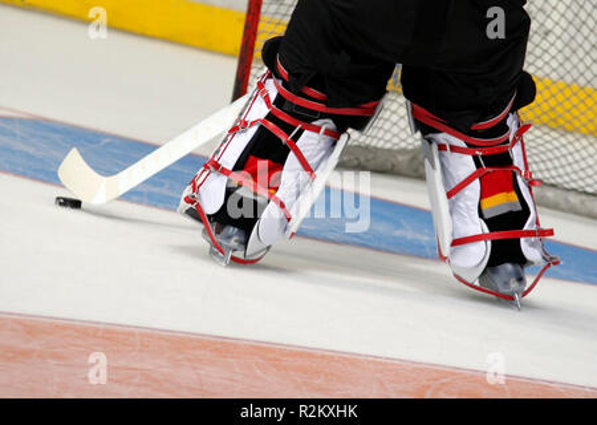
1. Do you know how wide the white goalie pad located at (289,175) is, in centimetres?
28.7
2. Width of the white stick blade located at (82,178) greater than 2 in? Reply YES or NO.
YES
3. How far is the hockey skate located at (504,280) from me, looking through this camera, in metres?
3.741
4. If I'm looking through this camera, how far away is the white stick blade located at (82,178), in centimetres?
407.7
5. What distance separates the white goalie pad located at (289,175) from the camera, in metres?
3.710
